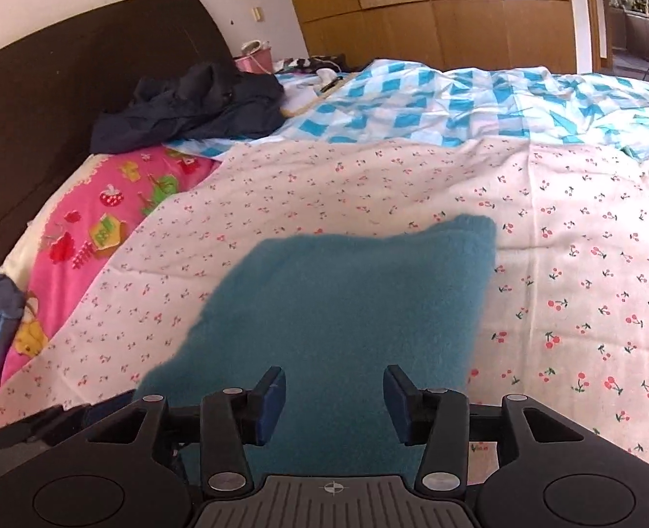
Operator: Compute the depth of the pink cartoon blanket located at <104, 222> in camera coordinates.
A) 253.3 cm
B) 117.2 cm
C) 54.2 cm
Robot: C
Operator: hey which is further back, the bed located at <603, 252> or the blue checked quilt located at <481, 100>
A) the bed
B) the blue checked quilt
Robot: B
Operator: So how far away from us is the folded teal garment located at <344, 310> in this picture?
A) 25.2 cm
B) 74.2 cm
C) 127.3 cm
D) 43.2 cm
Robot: A
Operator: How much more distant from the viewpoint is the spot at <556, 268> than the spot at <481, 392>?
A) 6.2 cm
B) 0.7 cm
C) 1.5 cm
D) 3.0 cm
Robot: A
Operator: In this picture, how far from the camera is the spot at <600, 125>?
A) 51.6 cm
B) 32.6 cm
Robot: A
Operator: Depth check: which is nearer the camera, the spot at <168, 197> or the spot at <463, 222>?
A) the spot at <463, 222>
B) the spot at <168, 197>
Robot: A
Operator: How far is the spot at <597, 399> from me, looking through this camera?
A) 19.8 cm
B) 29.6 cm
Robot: A
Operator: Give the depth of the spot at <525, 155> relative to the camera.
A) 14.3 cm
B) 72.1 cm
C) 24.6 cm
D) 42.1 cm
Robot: D
